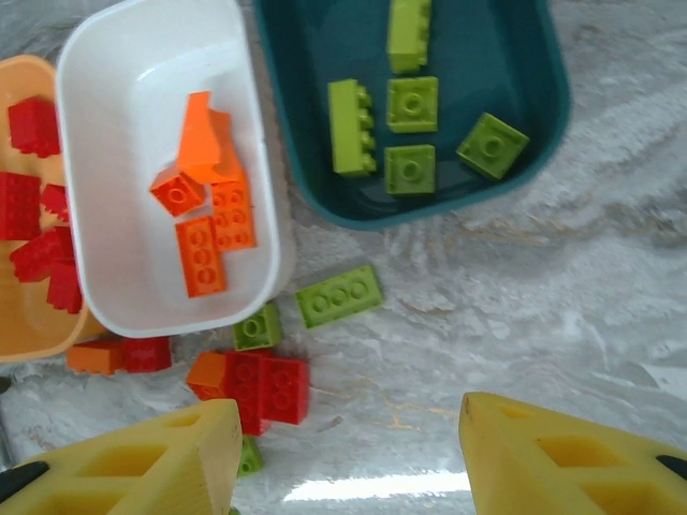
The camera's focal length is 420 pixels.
- depth of the red block @ (269, 390)
I need it in m. Leave out the unit.
= 0.319
- depth of the dark teal tray @ (542, 119)
I need it in m. Leave out the unit.
= 0.252
- depth of the spot at (430, 307)
I need it in m. Leave out the unit.
= 0.306
- depth of the white tray @ (98, 64)
I need it in m. Leave out the unit.
= 0.341
- depth of the orange tray @ (16, 348)
I need it in m. Leave out the unit.
= 0.353
- depth of the lime plate @ (338, 295)
I need it in m. Leave out the unit.
= 0.317
- Checking: how far is the spot at (593, 395) from my camera right now? I need it in m. Leave out the unit.
= 0.275
